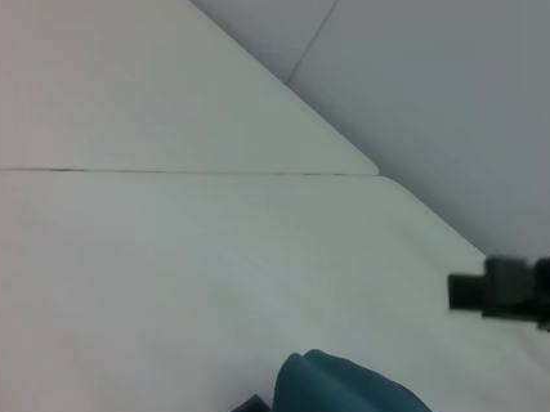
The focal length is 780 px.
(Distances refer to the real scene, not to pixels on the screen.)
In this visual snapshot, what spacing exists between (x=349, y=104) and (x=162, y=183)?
434mm

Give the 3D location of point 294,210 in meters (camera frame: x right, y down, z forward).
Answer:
(0.016, 0.004, 0.642)

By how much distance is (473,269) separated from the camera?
0.761m

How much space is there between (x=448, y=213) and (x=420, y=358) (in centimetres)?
36.3

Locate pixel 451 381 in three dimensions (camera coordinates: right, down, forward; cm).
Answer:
(12.2, 12.2, 53.7)

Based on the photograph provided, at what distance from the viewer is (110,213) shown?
48.0 cm

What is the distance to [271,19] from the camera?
99.4cm

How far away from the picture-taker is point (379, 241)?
2.259 ft

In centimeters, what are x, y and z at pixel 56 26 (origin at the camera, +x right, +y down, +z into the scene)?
(-19.2, -15.8, 70.3)

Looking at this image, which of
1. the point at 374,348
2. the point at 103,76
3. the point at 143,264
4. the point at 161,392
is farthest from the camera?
the point at 103,76

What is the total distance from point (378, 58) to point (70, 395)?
2.184ft

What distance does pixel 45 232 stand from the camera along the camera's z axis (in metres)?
0.427

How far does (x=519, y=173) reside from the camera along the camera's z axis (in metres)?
0.832

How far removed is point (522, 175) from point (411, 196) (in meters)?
0.118

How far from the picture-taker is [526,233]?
2.726 feet

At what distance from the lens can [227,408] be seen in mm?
384

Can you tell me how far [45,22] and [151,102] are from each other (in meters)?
0.120

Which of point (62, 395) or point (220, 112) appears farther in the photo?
point (220, 112)

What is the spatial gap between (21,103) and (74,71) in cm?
10.6

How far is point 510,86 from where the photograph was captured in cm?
83.3

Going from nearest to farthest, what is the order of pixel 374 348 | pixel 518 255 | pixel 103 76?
pixel 374 348 < pixel 103 76 < pixel 518 255

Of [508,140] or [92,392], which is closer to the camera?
[92,392]

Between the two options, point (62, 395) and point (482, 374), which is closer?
point (62, 395)
